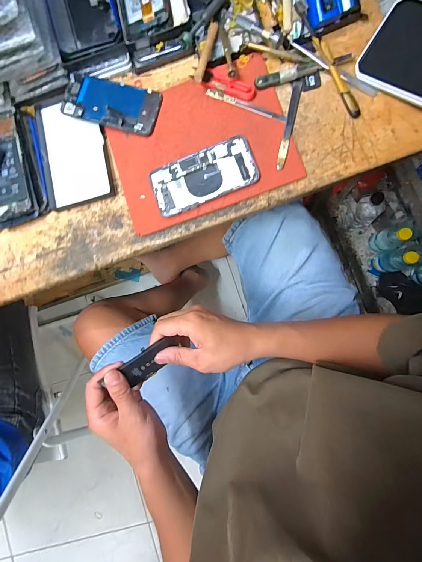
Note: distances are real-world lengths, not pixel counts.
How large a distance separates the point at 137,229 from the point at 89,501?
114.0 cm

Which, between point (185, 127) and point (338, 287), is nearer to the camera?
point (185, 127)

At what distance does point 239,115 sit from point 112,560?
140.3 cm

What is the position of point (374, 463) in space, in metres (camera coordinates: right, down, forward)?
(0.119, 0.133, 0.216)

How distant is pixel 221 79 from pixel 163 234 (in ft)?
0.776

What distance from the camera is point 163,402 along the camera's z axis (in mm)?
528

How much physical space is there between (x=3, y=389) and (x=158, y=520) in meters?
0.475

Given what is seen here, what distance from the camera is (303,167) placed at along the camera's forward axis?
406mm

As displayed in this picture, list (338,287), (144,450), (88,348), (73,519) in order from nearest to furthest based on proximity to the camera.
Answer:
(144,450) → (338,287) → (88,348) → (73,519)

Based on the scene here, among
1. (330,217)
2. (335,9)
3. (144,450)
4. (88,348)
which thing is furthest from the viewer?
(330,217)

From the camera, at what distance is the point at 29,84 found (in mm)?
455

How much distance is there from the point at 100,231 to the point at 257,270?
0.270m

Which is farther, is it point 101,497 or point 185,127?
point 101,497

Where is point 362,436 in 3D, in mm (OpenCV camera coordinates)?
(120, 123, 236)

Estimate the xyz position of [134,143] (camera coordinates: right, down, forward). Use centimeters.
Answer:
(-11.4, -20.6, 44.4)

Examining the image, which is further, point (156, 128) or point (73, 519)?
point (73, 519)

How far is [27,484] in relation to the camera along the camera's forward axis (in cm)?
106.0

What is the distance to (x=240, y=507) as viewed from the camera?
12.02 inches

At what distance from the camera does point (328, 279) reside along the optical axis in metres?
0.498

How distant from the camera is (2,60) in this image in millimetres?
396

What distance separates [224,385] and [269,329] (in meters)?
0.226

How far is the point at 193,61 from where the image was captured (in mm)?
439

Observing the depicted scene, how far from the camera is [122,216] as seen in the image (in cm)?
44.6
